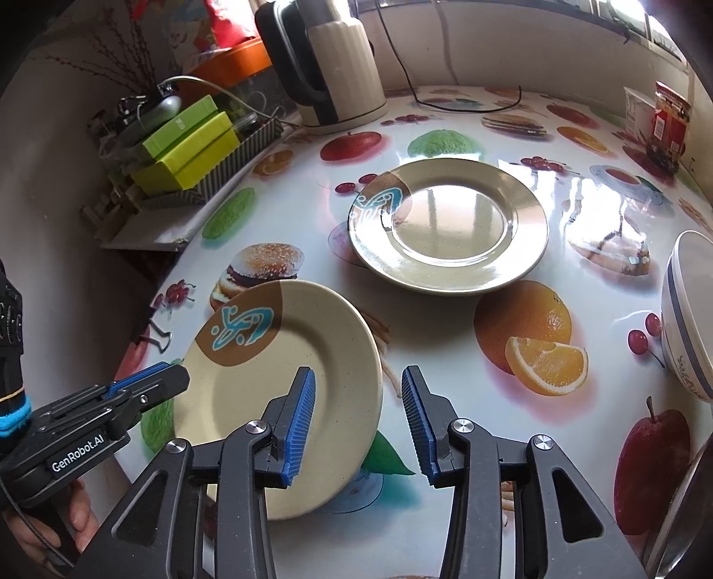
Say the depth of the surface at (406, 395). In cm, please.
around 10.9 cm

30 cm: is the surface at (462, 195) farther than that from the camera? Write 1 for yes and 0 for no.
0

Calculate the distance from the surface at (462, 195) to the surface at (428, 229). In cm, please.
around 4.9 cm

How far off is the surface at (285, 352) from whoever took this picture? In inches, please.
around 6.4 in

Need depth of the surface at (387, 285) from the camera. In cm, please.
around 18.3 cm

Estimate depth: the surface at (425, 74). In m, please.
around 0.411 m

